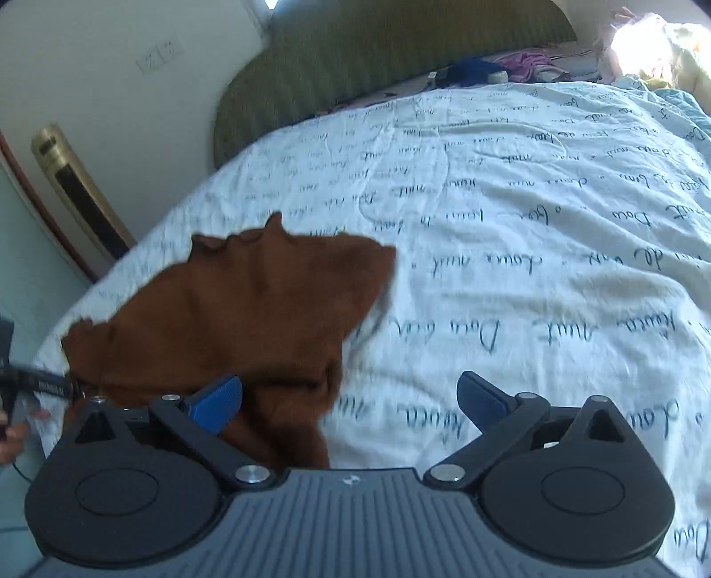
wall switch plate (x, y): 156,57
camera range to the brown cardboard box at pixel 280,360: brown cardboard box not found
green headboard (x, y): 356,58
